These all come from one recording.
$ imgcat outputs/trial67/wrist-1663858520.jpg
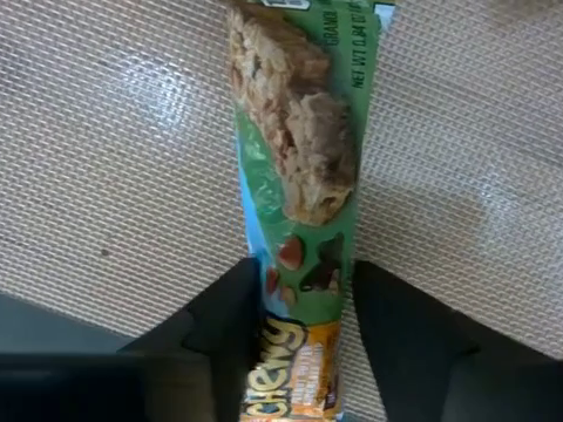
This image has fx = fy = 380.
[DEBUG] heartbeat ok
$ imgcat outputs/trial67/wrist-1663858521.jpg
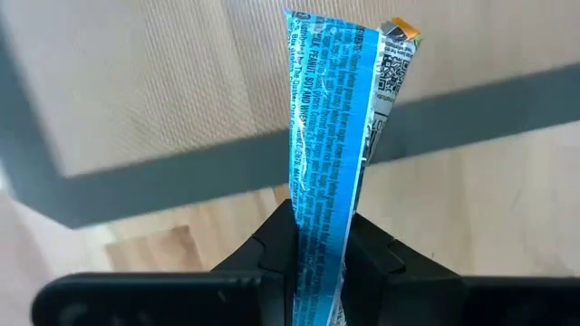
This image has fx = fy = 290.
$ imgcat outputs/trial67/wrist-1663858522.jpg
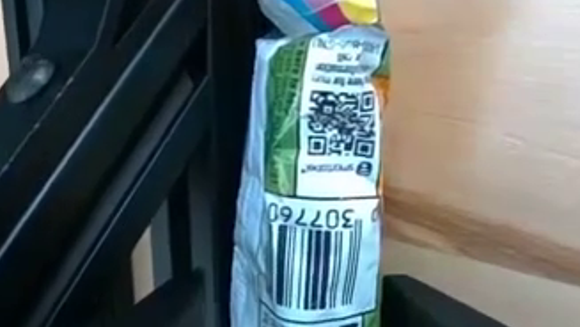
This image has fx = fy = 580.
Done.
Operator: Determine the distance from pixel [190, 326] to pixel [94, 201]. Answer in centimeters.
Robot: 2.8
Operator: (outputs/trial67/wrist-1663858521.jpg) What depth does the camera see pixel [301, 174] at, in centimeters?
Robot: 8.3
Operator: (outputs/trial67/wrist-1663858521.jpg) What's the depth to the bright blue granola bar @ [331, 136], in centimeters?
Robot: 7.8
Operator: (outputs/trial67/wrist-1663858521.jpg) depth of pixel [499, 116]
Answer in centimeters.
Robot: 14.4
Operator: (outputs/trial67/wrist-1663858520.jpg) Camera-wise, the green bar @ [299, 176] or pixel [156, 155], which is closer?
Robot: green bar @ [299, 176]
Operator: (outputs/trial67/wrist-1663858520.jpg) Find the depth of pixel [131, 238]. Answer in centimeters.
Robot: 11.0
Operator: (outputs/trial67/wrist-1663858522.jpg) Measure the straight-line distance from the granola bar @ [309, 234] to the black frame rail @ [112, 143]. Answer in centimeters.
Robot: 3.8
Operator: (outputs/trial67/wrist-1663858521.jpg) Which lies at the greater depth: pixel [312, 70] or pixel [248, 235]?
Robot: pixel [248, 235]
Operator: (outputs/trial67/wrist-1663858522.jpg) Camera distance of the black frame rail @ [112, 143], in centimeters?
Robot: 9.8
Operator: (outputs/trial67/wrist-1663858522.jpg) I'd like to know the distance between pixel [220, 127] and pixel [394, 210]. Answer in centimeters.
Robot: 3.6
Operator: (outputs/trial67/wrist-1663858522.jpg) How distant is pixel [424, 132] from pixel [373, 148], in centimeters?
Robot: 1.8
